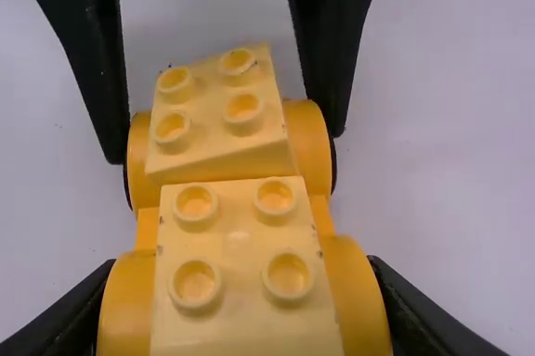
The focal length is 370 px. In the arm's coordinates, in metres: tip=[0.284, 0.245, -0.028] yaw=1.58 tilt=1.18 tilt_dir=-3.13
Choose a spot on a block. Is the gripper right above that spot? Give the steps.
Block: at (242, 297)
Where the gripper would land: (241, 279)
Offset right in the image ≈ 0.001 m
Offset up in the image ≈ -0.013 m
Image right, in the arm's axes = (cos(yaw), sin(yaw)) = (cos(1.58), sin(1.58)) = (-0.009, 1.000)
Image up, in the arm's axes = (-sin(yaw), cos(yaw)) = (-1.000, -0.009)
Move = offset right × image right + offset up × image up = 0.001 × (-0.009, 1.000) + (-0.013) × (-1.000, -0.009) = (0.013, 0.001) m
New position = tip + move = (0.284, 0.245) + (0.013, 0.001) = (0.297, 0.246) m
Distance to move = √(0.013² + 0.001²) = 0.013 m
Lined up (within 0.02 m)? 0.013 < 0.02, so yes
